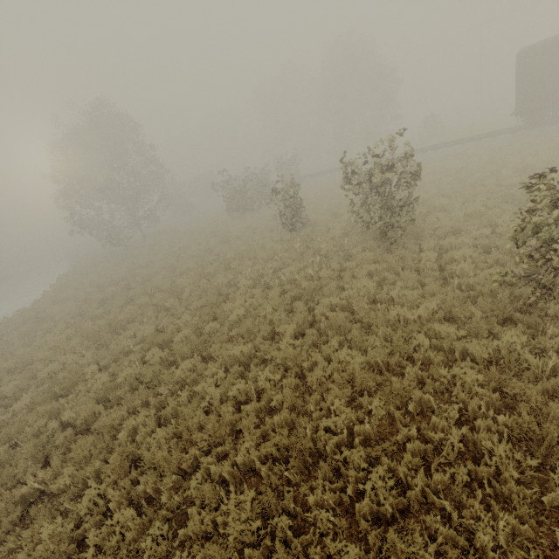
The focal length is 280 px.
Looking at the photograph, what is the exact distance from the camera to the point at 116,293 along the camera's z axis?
1675 cm

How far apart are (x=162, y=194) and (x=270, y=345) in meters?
30.9

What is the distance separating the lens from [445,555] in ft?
11.3

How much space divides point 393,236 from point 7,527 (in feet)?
44.3

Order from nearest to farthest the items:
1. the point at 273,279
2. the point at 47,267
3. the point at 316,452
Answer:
1. the point at 316,452
2. the point at 273,279
3. the point at 47,267

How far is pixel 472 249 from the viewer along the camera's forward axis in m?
8.36

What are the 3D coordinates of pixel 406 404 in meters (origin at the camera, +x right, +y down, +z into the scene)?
(2.42, 2.39, 5.32)

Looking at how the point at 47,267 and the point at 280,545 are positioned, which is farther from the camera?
the point at 47,267

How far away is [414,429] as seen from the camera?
4.60 meters

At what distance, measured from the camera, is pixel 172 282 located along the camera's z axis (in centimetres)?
1608

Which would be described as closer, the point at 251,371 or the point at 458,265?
the point at 251,371

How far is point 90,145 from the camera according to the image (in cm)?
2625

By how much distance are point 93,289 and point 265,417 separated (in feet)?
65.1

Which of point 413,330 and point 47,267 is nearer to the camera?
point 413,330

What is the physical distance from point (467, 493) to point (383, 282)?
20.3 feet

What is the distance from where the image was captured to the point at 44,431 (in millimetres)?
7738

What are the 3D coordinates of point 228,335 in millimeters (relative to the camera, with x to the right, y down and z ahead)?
(-1658, 1828, 9070)

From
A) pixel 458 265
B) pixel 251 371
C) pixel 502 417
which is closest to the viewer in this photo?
pixel 502 417

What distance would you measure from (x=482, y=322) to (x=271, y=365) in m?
4.73

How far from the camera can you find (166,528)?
14.6 feet

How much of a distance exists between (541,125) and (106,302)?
30.8 m
